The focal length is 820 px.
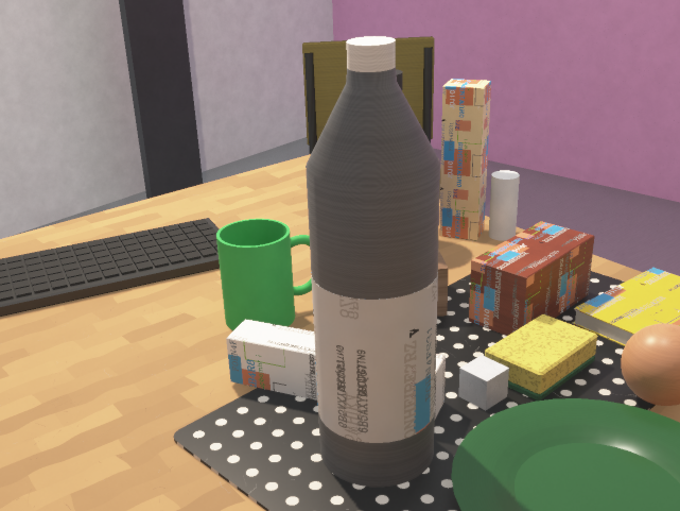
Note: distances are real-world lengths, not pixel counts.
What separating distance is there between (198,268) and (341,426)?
40.6 cm

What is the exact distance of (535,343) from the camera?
0.723m

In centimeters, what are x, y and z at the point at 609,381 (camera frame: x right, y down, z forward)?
(23.3, 10.9, 71.6)

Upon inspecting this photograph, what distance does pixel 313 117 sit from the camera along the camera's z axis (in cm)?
271.1

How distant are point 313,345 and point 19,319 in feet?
1.167

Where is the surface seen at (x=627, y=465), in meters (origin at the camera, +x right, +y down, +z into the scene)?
(0.211, 0.155, 0.608)

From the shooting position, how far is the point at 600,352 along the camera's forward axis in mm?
760

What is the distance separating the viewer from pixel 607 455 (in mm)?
620

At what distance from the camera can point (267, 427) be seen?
2.195 ft

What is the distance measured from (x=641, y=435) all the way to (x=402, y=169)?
0.973ft

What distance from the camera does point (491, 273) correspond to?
2.555ft

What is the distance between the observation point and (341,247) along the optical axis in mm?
526

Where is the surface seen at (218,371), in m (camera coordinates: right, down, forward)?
(-0.113, 0.107, 0.754)

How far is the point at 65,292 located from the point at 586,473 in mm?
568

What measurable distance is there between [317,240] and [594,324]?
1.201 ft

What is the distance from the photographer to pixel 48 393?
729 millimetres

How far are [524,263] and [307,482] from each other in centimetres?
30.7

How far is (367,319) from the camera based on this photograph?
0.541 meters
